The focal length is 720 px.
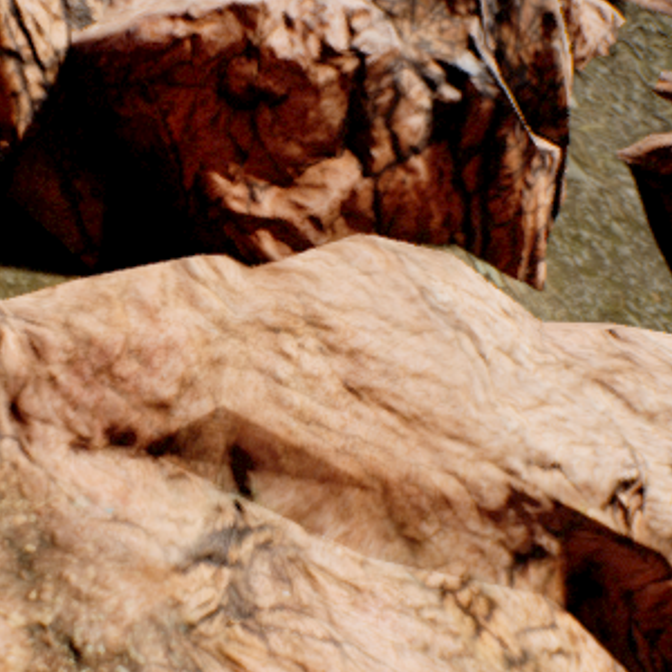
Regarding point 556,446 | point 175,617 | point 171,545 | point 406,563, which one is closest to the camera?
point 175,617

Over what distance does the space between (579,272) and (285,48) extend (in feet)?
45.2

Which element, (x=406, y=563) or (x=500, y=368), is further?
(x=500, y=368)

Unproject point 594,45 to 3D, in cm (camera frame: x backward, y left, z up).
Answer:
(-3478, -1120, 1305)

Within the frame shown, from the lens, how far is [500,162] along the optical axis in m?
19.4

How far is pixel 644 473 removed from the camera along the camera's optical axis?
1547 cm

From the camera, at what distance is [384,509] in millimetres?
13274

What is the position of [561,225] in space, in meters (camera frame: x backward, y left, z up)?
(-26.29, -7.39, 3.80)

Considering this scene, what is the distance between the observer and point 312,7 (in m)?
15.8

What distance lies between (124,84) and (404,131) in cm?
656

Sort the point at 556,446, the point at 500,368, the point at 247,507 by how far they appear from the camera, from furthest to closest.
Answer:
the point at 500,368 → the point at 556,446 → the point at 247,507

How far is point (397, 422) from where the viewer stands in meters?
14.0

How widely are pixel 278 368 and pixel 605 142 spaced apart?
2306cm

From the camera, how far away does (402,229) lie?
18.0 meters

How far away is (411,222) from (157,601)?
11384mm

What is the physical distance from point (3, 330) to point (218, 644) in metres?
6.34

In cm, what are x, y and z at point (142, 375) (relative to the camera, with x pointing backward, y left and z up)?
(-1245, 351, -71)

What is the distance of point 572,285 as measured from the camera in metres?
24.5

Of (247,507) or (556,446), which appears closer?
(247,507)

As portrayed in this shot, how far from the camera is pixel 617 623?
47.0 feet

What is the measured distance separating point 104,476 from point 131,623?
9.16 ft

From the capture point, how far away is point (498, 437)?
14.8 meters
